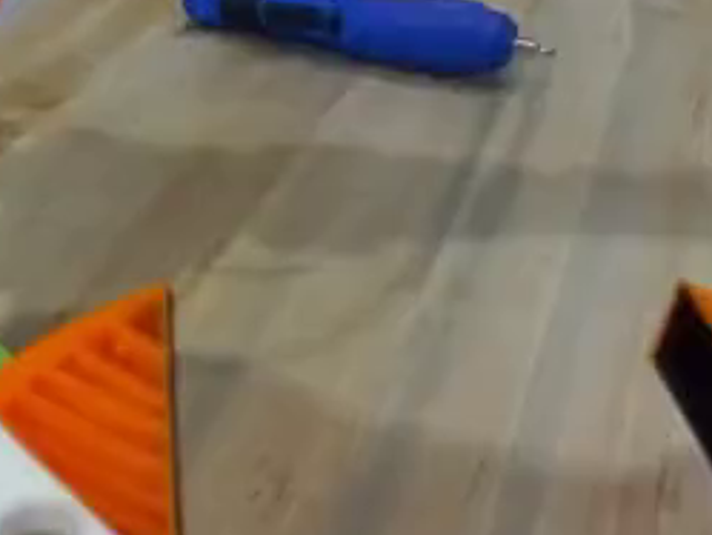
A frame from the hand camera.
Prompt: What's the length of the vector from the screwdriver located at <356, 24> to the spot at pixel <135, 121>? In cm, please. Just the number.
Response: 15.4

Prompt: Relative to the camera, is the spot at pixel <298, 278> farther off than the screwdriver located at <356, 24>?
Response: no

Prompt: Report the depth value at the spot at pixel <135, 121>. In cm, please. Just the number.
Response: 56.5

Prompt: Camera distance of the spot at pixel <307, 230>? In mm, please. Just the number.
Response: 503

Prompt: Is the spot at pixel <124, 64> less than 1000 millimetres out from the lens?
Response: yes

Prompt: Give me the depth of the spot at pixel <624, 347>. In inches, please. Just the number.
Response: 18.3

